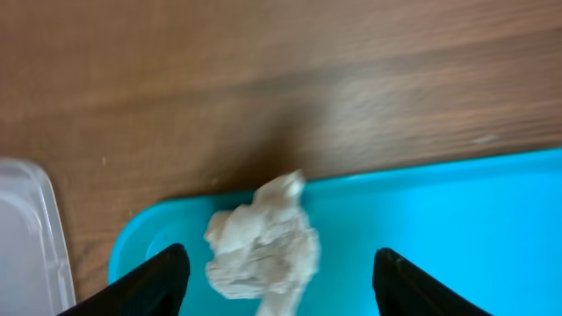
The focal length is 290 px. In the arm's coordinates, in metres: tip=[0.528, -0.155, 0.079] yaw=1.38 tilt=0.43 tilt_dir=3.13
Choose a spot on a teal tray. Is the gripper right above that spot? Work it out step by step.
Teal tray: at (465, 214)
Spot straight below the gripper: (287, 227)
Gap right in the picture ≈ 0.102 m
Gap up in the picture ≈ 0.000 m
Picture right, in the arm's axes = (cos(yaw), sin(yaw)) = (cos(1.38), sin(1.38)) = (0.190, 0.982)
Picture up, in the arm's axes = (-sin(yaw), cos(yaw)) = (-0.982, 0.190)
Move = gap right * picture right + gap up * picture up = 0.102 * (0.190, 0.982) + 0.000 * (-0.982, 0.190) = (0.019, 0.100) m
Goal = tip + move = (0.528, -0.155) + (0.019, 0.100) = (0.547, -0.055) m
Distance to move = sqrt(0.019^2 + 0.100^2) = 0.102 m
Lined up (within 0.02 m)? 0.102 >= 0.02, so no
